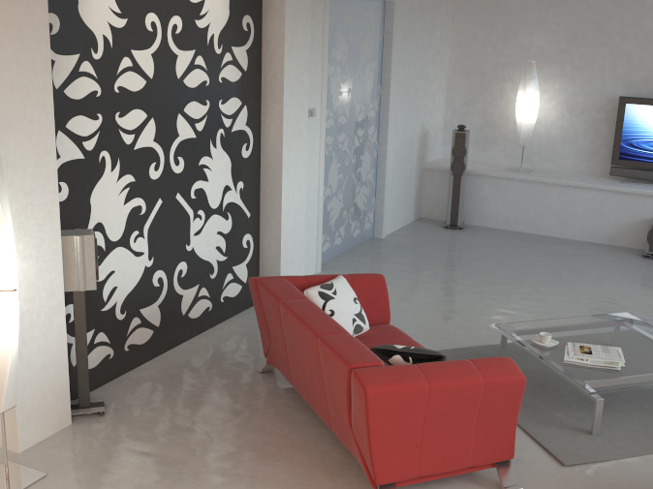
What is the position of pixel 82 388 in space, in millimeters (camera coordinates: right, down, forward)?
(-1439, 854, 5079)

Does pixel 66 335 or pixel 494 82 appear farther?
pixel 494 82

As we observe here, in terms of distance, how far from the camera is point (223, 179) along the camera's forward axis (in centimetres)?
640

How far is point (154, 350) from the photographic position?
19.5ft

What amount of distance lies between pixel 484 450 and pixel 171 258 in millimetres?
2643

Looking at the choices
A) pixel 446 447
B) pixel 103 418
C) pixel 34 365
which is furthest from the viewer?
pixel 103 418

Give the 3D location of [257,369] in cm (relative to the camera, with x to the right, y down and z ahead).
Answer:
(-47, 85, 580)

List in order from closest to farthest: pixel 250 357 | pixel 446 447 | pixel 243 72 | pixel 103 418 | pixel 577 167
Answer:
pixel 446 447
pixel 103 418
pixel 250 357
pixel 243 72
pixel 577 167

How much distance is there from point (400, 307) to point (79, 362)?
117 inches

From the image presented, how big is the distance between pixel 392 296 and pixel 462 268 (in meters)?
1.18

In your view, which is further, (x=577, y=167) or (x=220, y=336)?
(x=577, y=167)

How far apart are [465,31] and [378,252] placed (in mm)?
3170

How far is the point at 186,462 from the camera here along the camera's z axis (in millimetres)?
4618

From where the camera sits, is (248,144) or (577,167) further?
(577,167)

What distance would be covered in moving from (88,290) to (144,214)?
0.67 m

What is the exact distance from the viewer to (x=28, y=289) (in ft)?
14.9

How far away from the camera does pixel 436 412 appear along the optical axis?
4.18 meters

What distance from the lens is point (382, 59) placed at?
8866 mm

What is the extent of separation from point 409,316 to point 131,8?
323cm

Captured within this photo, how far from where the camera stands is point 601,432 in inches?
200

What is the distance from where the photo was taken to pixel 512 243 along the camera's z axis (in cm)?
929

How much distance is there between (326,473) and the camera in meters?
4.54

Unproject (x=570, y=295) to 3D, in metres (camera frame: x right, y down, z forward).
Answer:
(2.17, 0.46, 7.61)
